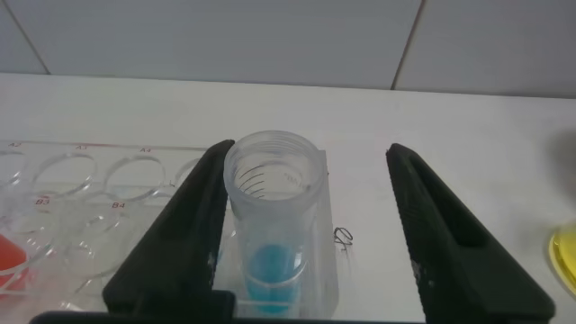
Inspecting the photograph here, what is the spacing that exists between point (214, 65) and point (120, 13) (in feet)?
0.329

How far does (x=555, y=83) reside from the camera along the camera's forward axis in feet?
1.073

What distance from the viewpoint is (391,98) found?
1.081ft

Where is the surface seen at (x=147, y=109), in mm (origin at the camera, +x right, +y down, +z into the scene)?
(-145, -58, 303)

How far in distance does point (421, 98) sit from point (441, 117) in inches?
1.42

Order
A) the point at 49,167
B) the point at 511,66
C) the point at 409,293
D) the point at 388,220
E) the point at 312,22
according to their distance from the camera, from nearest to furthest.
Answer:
1. the point at 409,293
2. the point at 388,220
3. the point at 49,167
4. the point at 312,22
5. the point at 511,66

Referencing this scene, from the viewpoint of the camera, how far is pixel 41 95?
12.36 inches

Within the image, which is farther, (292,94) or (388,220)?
(292,94)

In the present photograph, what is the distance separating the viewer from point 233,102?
0.315 meters

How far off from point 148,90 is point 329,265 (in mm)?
269

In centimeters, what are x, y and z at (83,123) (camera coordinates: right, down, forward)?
(-20.0, -4.1, 28.6)

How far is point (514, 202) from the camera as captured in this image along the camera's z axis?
23.7 cm

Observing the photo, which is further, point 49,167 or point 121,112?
point 121,112

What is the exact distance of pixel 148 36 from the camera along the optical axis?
0.301m

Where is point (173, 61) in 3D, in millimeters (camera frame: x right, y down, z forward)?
(-124, -114, 321)

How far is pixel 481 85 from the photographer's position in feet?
1.088

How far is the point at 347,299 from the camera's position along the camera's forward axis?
0.595 feet

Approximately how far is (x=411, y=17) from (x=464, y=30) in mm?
57

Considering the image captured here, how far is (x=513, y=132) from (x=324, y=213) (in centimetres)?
22.9

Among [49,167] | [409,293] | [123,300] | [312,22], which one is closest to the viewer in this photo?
[123,300]

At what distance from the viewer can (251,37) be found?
11.79 inches

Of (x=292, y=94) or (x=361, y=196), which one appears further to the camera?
(x=292, y=94)

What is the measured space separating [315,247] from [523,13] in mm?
295
